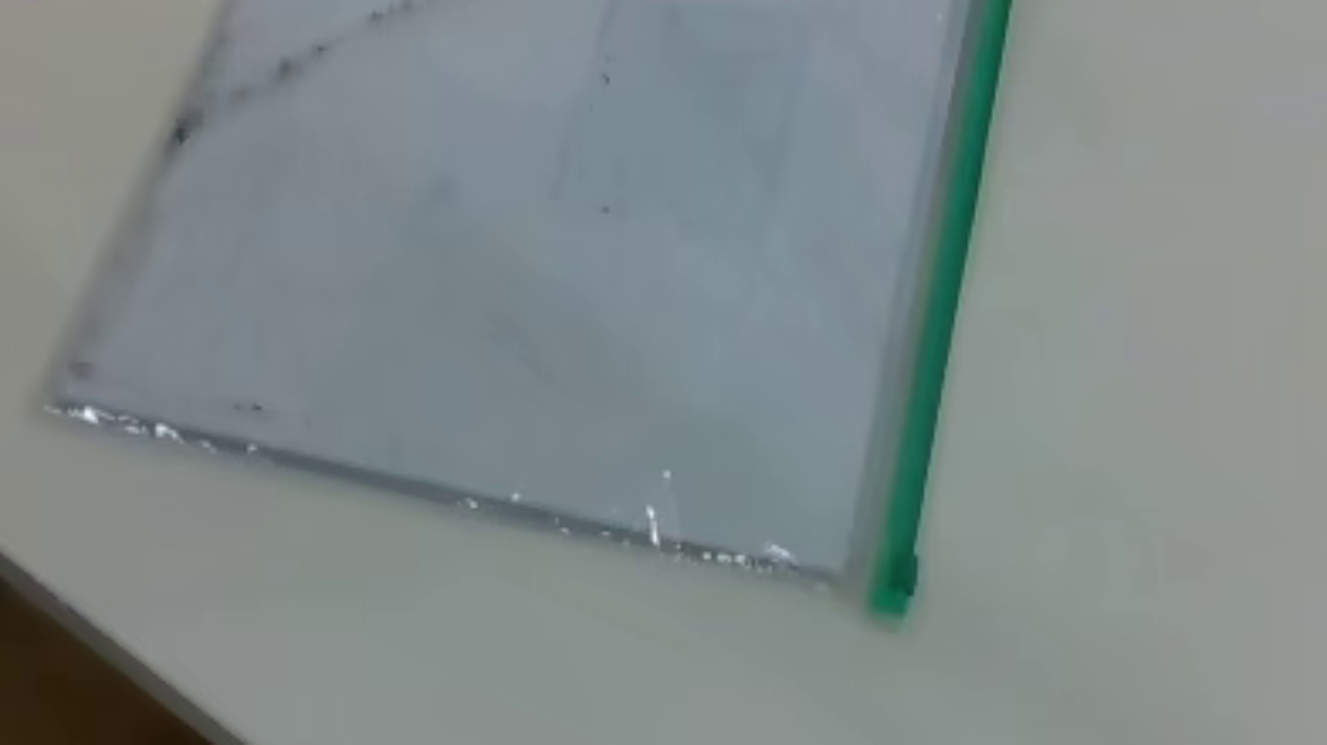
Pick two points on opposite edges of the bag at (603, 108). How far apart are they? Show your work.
Actual size ≈ 23.5 cm
Edges: (220, 15), (977, 199)
Size in the image = √((977 − 220)² + (199 − 15)²) = 779 px
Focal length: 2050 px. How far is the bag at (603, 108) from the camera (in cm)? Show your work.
Distance = focal length × actual size / size in the image = 2050 × 23.5 / 779 = 61.8 cm
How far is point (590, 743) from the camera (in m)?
0.512
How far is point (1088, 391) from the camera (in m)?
0.583
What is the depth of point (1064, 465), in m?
0.569
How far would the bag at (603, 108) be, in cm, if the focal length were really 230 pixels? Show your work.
Distance = focal length × actual size / size in the image = 230 × 23.5 / 779 = 6.9 cm
